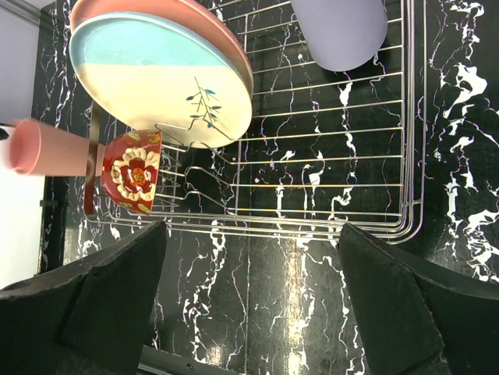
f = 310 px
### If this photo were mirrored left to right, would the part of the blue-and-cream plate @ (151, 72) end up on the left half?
No

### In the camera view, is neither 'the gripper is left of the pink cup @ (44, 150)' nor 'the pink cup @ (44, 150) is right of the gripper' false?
No

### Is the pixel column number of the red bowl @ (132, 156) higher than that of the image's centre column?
No

